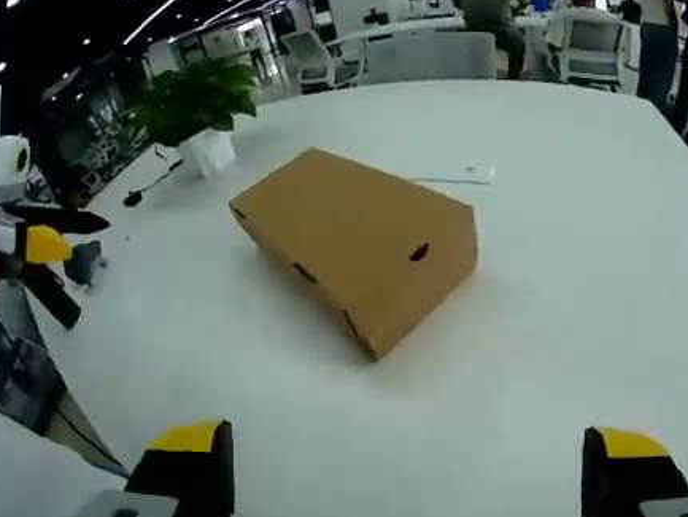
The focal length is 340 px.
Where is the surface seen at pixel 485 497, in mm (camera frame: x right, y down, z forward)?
(103, 184, 193)

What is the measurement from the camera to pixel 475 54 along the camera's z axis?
0.856 meters

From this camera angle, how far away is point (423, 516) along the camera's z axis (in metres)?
0.198

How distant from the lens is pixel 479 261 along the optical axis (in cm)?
36.4

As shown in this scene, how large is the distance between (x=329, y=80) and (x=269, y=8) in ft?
12.807

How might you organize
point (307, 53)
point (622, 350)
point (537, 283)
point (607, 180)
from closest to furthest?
point (622, 350), point (537, 283), point (607, 180), point (307, 53)

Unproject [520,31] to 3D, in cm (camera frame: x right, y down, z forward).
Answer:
(135.2, -192.6, 200.7)

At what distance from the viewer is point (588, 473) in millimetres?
68

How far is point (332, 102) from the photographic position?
101.0cm

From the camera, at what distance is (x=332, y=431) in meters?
0.275

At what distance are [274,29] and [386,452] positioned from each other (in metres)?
6.541

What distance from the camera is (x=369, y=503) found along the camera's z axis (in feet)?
0.717

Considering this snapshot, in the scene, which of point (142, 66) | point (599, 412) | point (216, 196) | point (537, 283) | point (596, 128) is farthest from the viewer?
point (142, 66)

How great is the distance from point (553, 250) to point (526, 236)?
0.133 ft

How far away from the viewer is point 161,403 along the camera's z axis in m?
0.355

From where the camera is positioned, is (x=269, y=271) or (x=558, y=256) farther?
(x=269, y=271)

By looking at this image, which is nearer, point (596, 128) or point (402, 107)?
point (596, 128)

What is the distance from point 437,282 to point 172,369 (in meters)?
0.355

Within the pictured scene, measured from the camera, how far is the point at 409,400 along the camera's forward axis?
27.6 centimetres

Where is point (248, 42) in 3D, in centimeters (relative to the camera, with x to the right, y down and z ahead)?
(-190.8, -399.0, 510.8)

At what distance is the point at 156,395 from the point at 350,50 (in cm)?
361.1

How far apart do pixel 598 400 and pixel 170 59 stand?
7344 mm

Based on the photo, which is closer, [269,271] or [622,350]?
[622,350]
